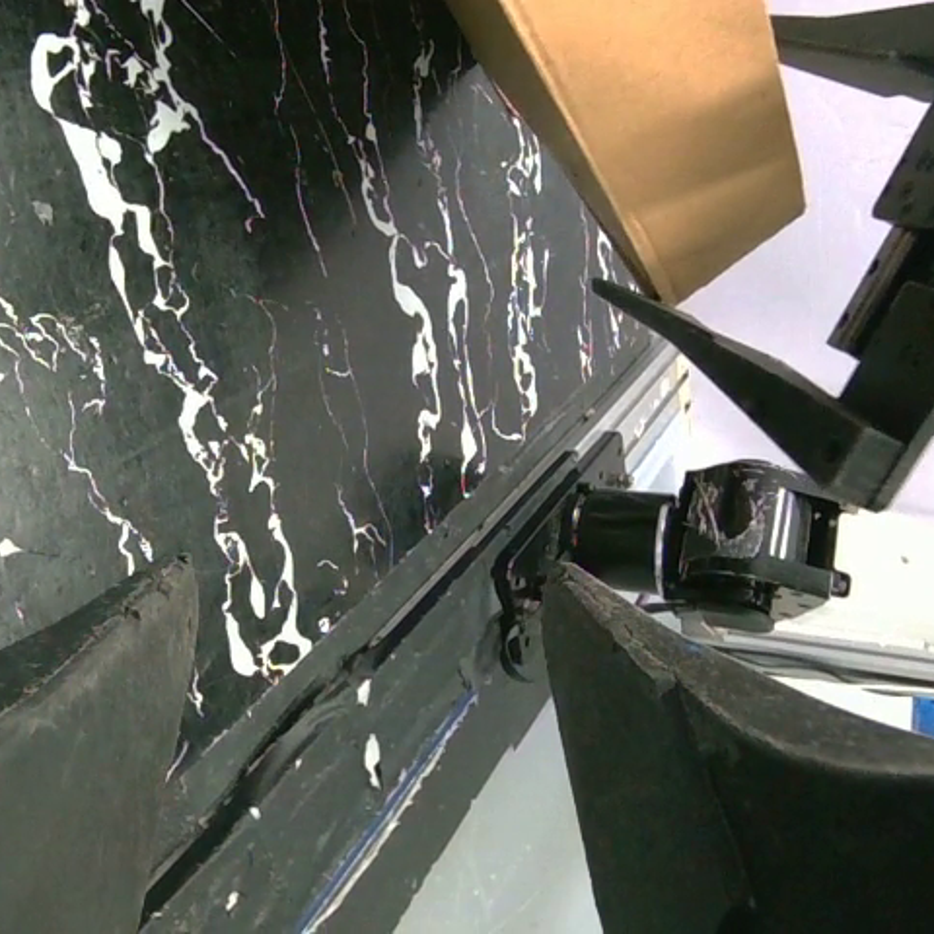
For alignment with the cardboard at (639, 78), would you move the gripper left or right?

right

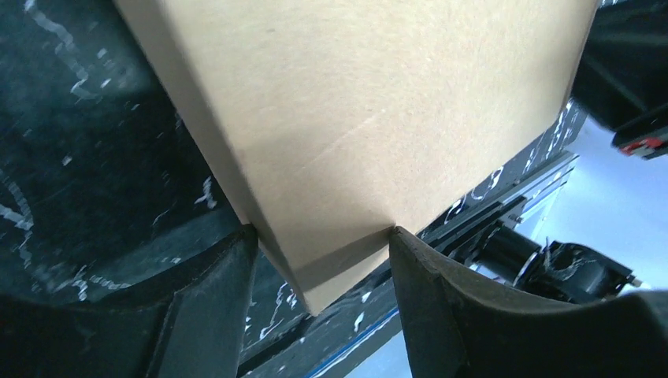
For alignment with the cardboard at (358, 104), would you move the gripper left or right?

right

